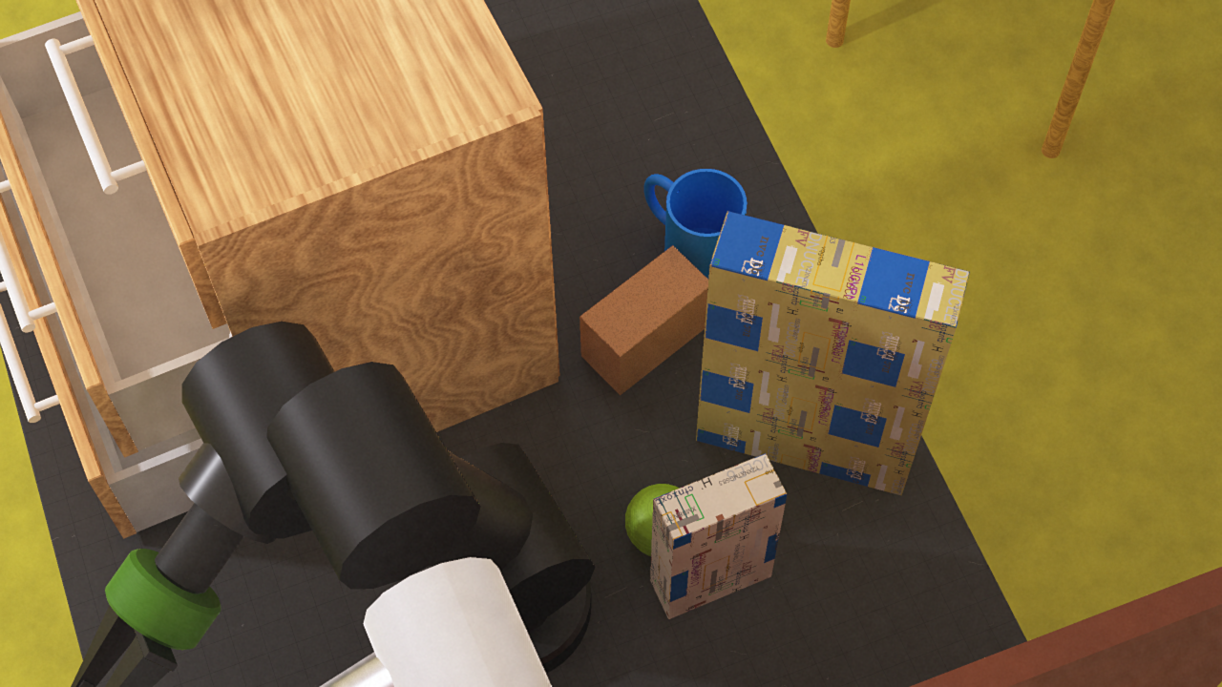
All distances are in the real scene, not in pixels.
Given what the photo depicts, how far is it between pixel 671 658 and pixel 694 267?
35.0 centimetres

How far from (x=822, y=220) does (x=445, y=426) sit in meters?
1.229

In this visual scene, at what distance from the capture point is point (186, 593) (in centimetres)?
132.6

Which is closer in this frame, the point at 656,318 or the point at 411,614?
the point at 411,614

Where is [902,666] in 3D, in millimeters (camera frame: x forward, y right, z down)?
(1595, 247, 274)

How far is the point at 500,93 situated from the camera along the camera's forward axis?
1.363 metres

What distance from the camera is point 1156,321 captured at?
2724 mm

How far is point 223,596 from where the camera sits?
162.8cm

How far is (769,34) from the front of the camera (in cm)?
297.1

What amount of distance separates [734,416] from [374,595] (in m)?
0.348

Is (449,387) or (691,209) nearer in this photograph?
(449,387)

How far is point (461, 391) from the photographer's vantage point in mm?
1657

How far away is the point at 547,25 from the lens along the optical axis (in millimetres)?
1918

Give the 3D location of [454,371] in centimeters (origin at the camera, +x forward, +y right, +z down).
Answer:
(162.1, -13.4, 2.4)

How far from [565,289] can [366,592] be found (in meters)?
0.346

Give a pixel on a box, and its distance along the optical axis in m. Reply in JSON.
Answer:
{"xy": [716, 535], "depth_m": 1.489}

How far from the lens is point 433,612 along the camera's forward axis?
44.27 inches

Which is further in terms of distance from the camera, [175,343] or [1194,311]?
[1194,311]
